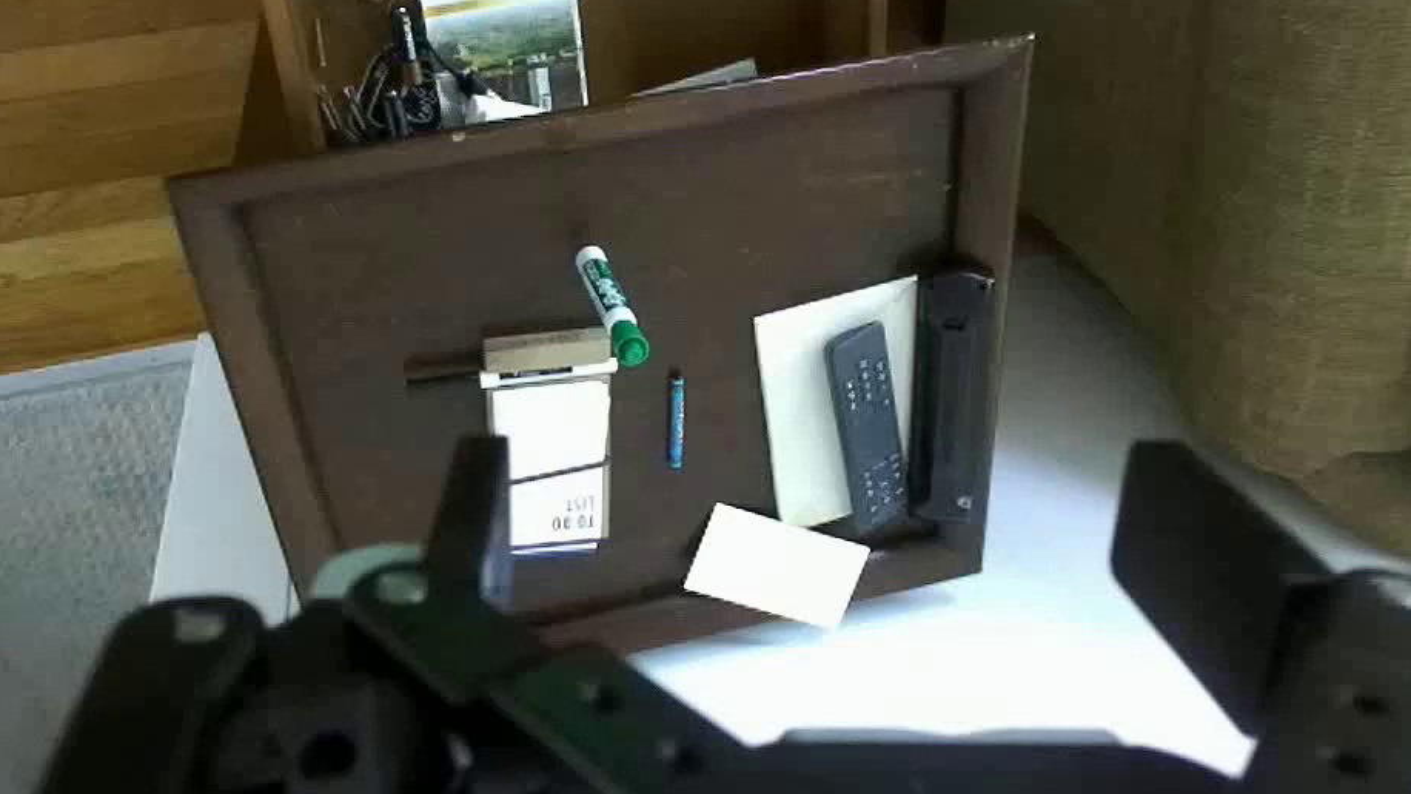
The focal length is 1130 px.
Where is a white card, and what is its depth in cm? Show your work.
Position in the image: (777, 566)
Edges: (697, 545), (856, 591)
Apparent span = √((856 - 697)² + (591 - 545)²) = 166 px
Real span ≈ 13.2 cm
Distance from the camera = focal length × real span / apparent span = 1130 × 13.2 / 166 = 89.9 cm
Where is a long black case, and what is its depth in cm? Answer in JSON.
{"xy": [955, 401], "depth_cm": 77.2}
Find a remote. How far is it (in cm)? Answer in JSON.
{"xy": [866, 424], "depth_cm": 77.7}
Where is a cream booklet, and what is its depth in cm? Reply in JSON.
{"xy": [797, 418], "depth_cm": 79.6}
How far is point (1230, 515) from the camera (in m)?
0.13
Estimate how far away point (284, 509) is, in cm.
72.2
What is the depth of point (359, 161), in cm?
62.8
